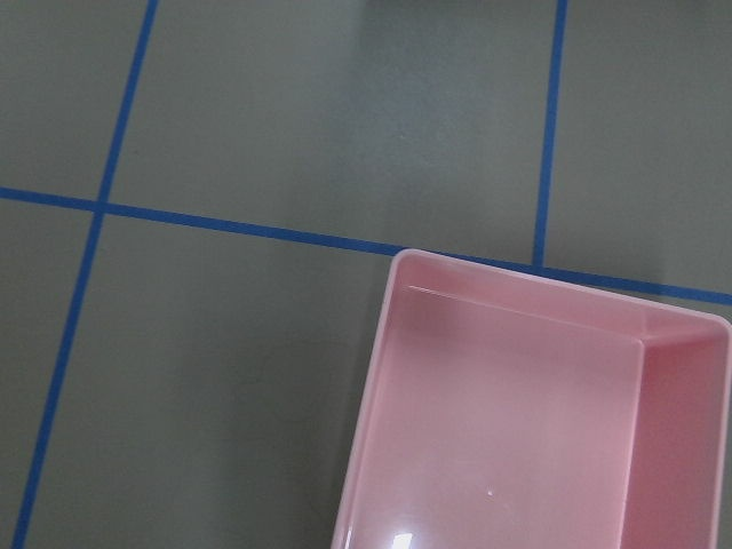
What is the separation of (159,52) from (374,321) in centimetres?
33.7

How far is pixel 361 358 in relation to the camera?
0.465 m

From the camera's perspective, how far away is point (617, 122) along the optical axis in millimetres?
504

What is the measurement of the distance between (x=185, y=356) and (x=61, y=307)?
12.2cm

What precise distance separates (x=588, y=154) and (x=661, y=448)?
0.264m

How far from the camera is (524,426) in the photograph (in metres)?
0.454

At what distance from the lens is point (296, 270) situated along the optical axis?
0.479 m

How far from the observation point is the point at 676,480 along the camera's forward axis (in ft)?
1.280

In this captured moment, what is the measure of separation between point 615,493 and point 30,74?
0.661 m

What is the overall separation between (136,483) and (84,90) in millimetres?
368

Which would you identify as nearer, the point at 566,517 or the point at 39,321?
the point at 566,517

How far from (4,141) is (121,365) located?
24.6cm

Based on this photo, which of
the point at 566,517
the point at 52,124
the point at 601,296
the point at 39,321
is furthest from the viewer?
the point at 52,124

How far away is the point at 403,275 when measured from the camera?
42.5 cm

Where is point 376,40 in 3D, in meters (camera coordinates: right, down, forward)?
(0.009, -0.228, 0.518)

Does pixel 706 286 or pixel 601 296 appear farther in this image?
pixel 706 286

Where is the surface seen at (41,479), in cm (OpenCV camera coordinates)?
(-27.8, 17.7, 44.9)

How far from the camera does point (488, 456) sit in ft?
1.475

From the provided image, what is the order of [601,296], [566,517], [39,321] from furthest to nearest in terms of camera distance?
[39,321]
[566,517]
[601,296]

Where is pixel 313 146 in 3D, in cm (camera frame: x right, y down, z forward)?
(-5.1, -11.9, 50.0)

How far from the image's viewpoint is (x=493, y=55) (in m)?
0.516

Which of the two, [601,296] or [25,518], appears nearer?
[601,296]

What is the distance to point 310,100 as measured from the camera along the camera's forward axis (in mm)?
508
